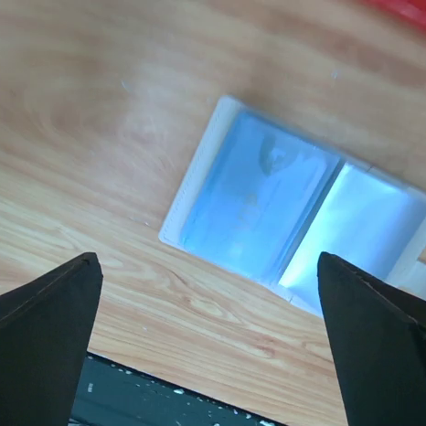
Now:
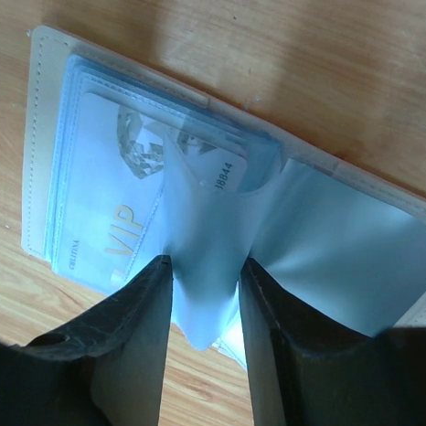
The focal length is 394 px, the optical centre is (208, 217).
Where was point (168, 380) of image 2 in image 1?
[243, 344]
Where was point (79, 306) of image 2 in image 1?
[185, 285]
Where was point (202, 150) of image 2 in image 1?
[304, 158]
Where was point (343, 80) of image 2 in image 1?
[370, 129]
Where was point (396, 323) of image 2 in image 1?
[399, 259]
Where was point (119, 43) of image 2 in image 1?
[261, 108]
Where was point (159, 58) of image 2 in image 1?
[281, 116]
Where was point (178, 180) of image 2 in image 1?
[291, 177]
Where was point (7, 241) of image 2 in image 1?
[142, 236]
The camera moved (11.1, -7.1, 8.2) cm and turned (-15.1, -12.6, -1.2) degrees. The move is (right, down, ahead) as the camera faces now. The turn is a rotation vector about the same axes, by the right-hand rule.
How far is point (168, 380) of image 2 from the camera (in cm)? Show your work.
In image 1: (243, 344)
Lens distortion: small
Corrected for the turn = (243, 344) rotated by (15.1, 12.6, 1.2) degrees = (328, 240)
Shift in x = 328 - 168 = 160 px
Pixels from centre = 328 - 208 = 120 px
Depth = (focal length * move right - pixels from centre * move ahead) / shift = (394 * 11.1 - 120 * 8.2) / 160 = (4373.4 - 984) / 160 = 3389.4 / 160 = 21.2 cm
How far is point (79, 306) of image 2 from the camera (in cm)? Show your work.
In image 1: (185, 285)
Lens distortion: small
Corrected for the turn = (185, 285) rotated by (15.1, 12.6, 1.2) degrees = (272, 181)
Shift in x = 272 - 79 = 193 px
Pixels from centre = 272 - 208 = 64 px
Depth = (focal length * move right - pixels from centre * move ahead) / shift = (394 * 11.1 - 64 * 8.2) / 193 = (4373.4 - 524.8) / 193 = 3848.6 / 193 = 19.9 cm
